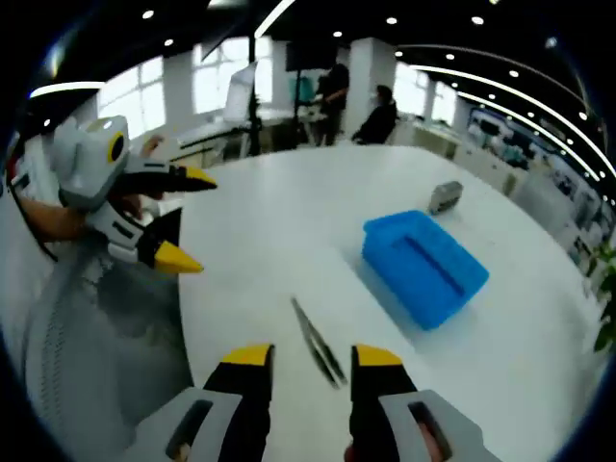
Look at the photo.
What is the depth value of the tweezers @ (320, 343) in meters? Answer in a sentence. -> The camera is 0.201 m from the tweezers @ (320, 343).
What depth would a depth sensor at the camera report for the container @ (425, 265) in meters? Answer in a sentence. -> The container @ (425, 265) sits about 0.283 m away.
Which of these is closer to the viewer: the spot at pixel (448, 214) or the spot at pixel (282, 96)? Answer in a sentence. -> The spot at pixel (448, 214) is nearer.
Need the farther of the spot at pixel (239, 192) and the spot at pixel (405, 138) from the camera. Tell me briefly. -> Farther: the spot at pixel (405, 138)
What is the distance between the camera and the spot at pixel (283, 72) in meters? Answer in a sentence. -> The depth is 3.057 m.
Which one is closer up, the spot at pixel (427, 184) or the spot at pixel (363, 83)? Tell me briefly. -> The spot at pixel (427, 184), I think.
